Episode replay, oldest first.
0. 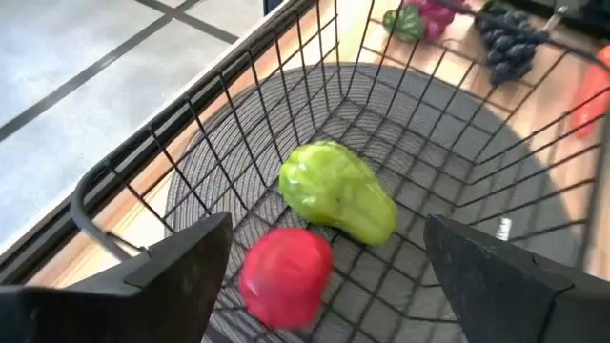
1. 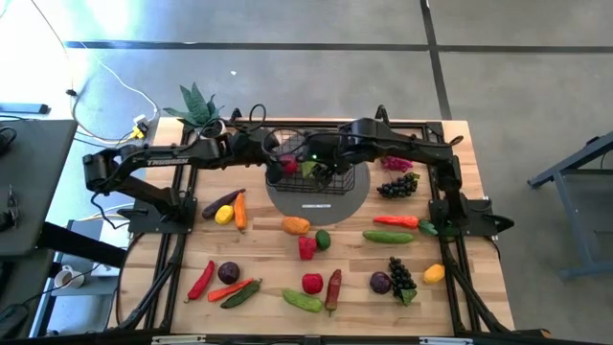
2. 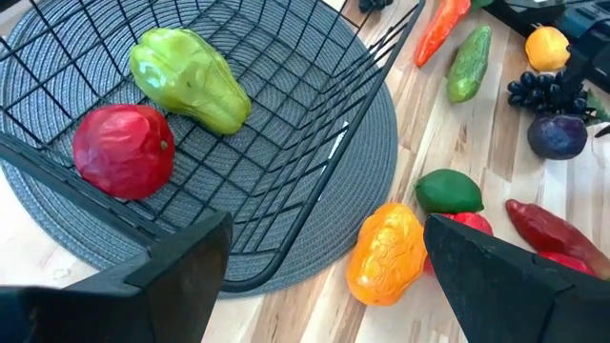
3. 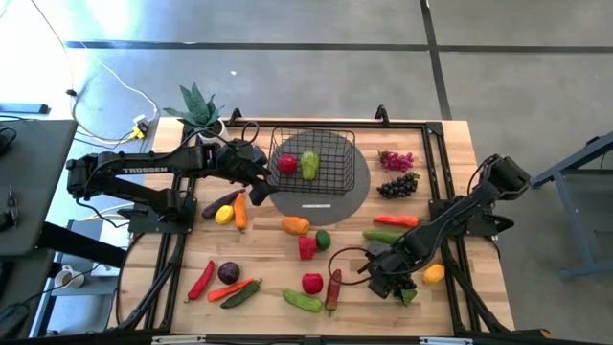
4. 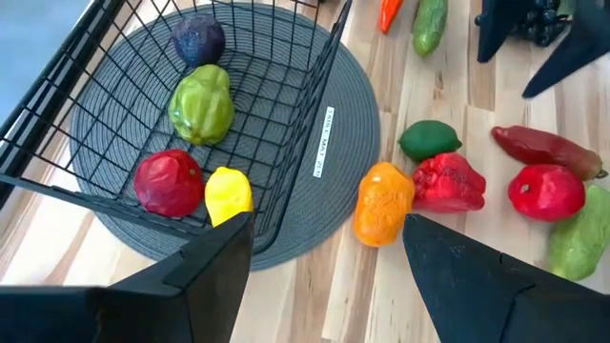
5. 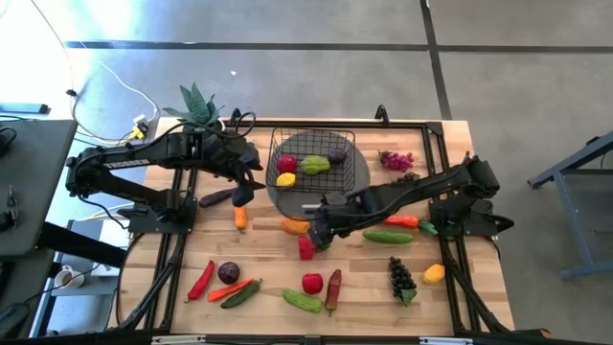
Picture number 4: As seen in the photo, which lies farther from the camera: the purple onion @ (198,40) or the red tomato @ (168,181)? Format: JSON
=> {"answer": "purple onion"}
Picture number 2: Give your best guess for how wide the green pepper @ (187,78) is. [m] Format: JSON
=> {"answer_m": 0.06}
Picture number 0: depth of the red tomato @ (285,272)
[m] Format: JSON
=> {"answer_m": 0.19}
